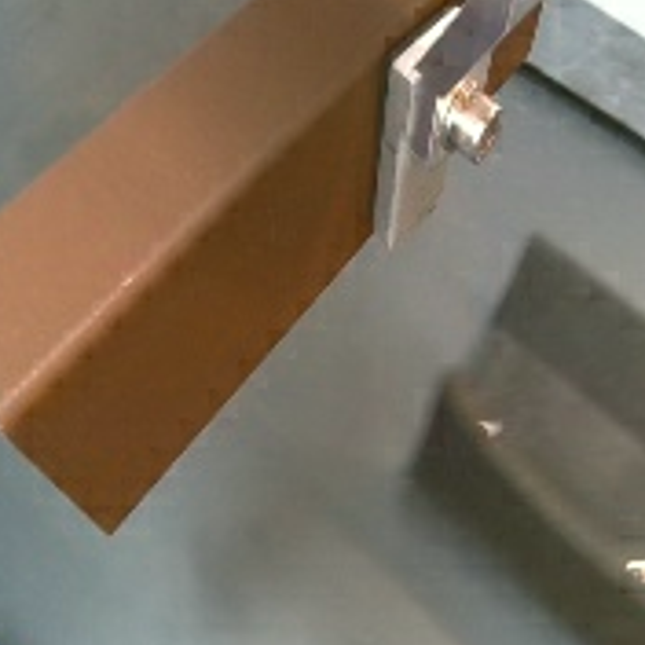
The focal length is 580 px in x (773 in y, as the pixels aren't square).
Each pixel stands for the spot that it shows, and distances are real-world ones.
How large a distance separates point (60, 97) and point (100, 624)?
204mm

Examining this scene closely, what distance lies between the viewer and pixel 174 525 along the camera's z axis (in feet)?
0.845

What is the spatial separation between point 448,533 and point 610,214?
181 mm

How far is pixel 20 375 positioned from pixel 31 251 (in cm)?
1.8

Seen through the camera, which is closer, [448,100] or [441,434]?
[448,100]

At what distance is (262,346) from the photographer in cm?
13.4

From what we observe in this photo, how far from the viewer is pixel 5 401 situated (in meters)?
0.088

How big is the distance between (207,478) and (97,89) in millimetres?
177

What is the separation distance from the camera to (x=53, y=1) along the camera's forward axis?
299mm

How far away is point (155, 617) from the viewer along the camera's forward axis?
24.3cm

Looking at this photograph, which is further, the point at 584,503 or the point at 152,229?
the point at 584,503

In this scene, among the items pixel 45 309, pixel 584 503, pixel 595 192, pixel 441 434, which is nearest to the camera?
pixel 45 309

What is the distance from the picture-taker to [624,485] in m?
0.265

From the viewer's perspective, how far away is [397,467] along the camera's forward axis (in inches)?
10.73

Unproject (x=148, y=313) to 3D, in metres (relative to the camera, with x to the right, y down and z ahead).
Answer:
(-0.030, -0.001, 0.099)

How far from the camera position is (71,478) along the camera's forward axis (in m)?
0.105

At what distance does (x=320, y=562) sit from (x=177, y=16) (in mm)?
251

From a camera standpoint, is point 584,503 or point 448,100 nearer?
point 448,100

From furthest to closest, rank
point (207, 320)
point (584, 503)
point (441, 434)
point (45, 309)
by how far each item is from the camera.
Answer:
point (584, 503)
point (441, 434)
point (207, 320)
point (45, 309)

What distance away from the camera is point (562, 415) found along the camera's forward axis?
0.278 m

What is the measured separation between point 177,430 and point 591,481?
0.697 ft

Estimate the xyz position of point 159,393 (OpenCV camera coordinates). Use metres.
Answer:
(-0.032, 0.010, 0.112)

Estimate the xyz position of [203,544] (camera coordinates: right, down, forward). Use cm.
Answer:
(-5.2, 7.3, 25.5)
